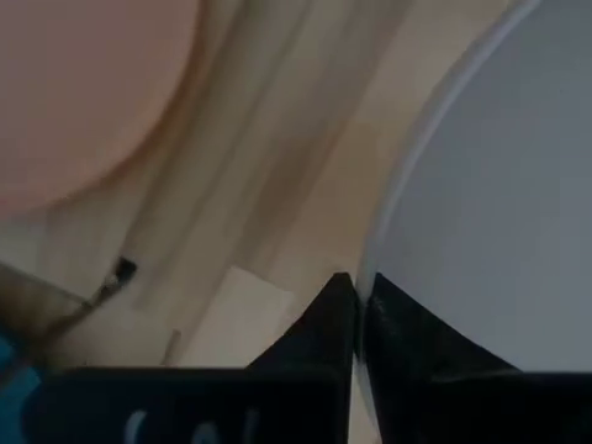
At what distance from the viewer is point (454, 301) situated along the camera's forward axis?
0.394 ft

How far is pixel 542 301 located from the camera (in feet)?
0.426

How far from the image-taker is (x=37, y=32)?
0.164 meters

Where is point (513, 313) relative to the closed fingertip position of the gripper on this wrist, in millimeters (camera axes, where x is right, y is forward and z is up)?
(55, 20, -11)

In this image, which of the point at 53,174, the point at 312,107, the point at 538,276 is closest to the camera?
the point at 538,276

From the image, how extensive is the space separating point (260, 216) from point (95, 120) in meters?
0.093

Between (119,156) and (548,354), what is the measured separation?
0.568 feet

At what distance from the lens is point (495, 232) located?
11.8 cm

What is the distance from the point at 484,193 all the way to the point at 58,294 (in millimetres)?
217

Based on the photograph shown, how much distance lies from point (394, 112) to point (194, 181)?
0.118 m

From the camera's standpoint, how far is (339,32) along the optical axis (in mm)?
217

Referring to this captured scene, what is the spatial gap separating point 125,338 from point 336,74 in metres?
0.187

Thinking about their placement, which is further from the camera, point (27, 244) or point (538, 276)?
point (27, 244)

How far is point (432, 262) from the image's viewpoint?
0.113 meters

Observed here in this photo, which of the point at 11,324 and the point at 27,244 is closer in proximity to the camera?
the point at 27,244

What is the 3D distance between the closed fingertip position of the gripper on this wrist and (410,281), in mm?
15

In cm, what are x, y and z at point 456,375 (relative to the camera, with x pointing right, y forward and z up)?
(2.3, 5.5, -2.2)

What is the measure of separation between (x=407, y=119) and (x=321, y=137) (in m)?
0.051

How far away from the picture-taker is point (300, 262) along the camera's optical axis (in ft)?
0.755

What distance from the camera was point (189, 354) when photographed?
231 mm

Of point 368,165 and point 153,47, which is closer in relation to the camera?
point 153,47

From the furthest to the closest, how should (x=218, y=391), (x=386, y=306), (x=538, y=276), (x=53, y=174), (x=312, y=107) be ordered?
(x=312, y=107)
(x=53, y=174)
(x=538, y=276)
(x=386, y=306)
(x=218, y=391)

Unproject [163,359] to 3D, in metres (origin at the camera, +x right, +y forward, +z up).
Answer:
(-0.074, 0.230, -0.078)

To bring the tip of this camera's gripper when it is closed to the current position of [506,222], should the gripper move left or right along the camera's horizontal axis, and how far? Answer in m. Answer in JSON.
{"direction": "right", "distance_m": 0.046}

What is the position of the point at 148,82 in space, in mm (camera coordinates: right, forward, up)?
(-60, 168, 57)

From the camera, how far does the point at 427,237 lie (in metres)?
0.110

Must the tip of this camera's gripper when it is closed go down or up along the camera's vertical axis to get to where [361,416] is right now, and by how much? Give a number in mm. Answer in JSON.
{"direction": "down", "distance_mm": 100}
